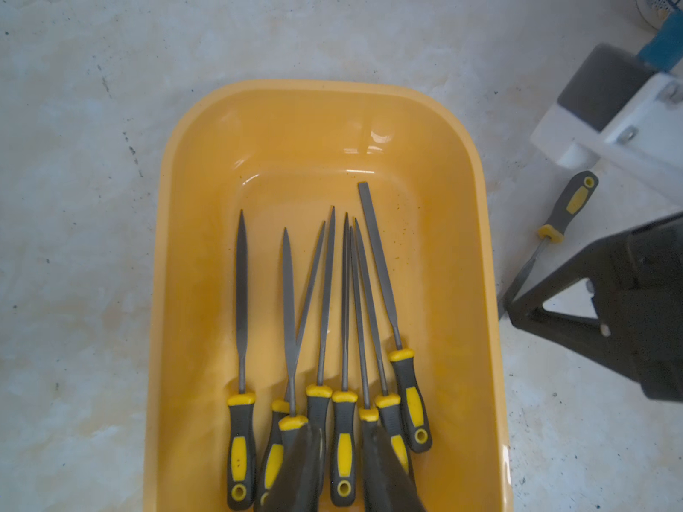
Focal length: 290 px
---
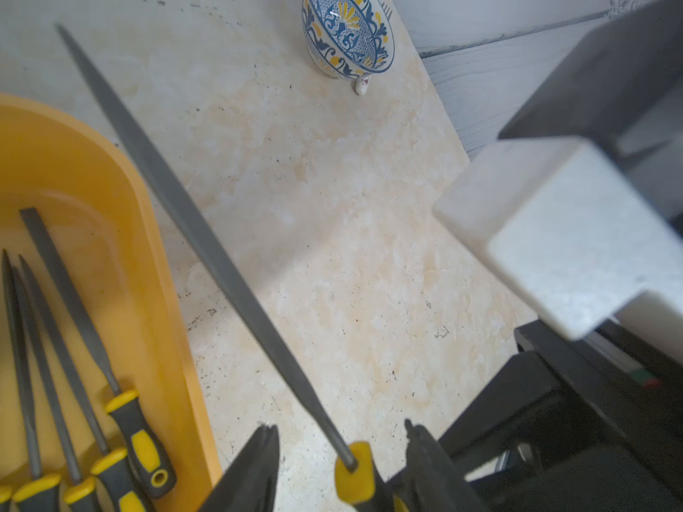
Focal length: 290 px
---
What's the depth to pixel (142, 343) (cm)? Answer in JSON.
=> {"estimate_cm": 17.3}
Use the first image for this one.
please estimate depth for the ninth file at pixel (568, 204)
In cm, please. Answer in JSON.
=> {"estimate_cm": 22.5}
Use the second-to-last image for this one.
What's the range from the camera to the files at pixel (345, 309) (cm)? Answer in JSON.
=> {"estimate_cm": 19.2}
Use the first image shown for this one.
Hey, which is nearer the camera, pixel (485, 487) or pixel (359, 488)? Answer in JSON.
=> {"estimate": "pixel (485, 487)"}
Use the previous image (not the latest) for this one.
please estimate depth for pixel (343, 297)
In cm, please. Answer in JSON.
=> {"estimate_cm": 19.4}
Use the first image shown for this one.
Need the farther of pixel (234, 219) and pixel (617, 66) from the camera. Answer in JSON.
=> {"estimate": "pixel (234, 219)"}
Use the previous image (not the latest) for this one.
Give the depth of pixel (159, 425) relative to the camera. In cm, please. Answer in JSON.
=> {"estimate_cm": 11.4}
